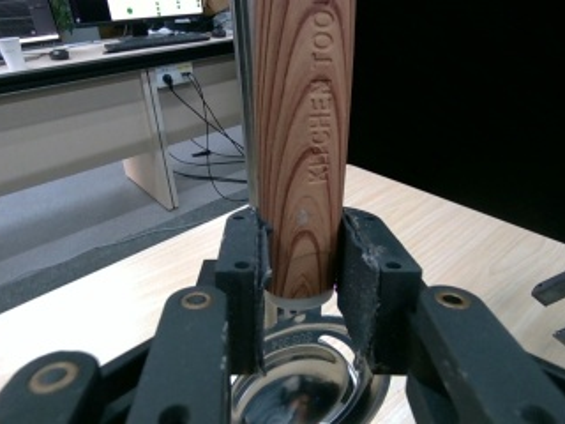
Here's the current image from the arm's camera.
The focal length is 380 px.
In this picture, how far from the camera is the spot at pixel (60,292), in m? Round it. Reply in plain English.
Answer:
It's roughly 0.46 m from the lens.
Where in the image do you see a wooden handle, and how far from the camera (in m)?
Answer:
(302,133), 0.09 m
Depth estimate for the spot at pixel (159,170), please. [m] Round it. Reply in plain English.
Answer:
It's roughly 1.76 m from the lens.
